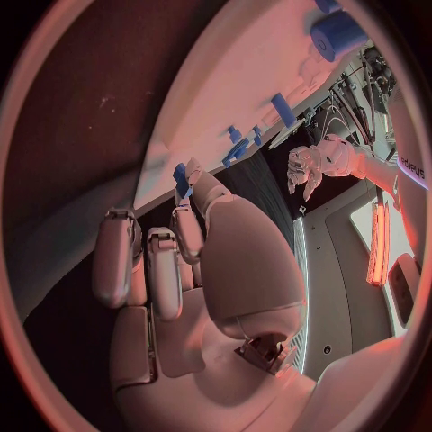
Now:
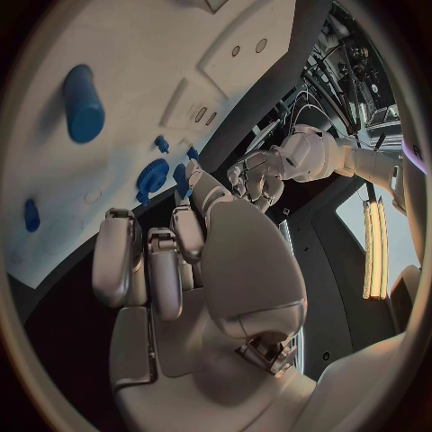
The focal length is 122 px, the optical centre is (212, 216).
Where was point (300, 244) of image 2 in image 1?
[313, 242]
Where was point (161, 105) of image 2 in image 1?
[268, 111]
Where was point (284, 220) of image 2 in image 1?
[300, 218]
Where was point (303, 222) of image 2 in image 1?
[318, 222]
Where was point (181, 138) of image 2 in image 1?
[259, 128]
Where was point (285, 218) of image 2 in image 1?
[301, 215]
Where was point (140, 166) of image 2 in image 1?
[239, 139]
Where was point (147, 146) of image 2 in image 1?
[250, 128]
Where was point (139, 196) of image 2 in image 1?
[226, 160]
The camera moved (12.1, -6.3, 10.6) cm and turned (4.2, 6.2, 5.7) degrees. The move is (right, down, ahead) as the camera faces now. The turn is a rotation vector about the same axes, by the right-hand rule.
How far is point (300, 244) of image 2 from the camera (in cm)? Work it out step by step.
In image 1: (313, 242)
Lens distortion: too large to triangulate
Estimated depth ≈ 205.4 cm
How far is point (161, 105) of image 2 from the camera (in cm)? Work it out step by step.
In image 1: (268, 111)
Lens distortion: too large to triangulate
Estimated depth ≈ 9.8 cm
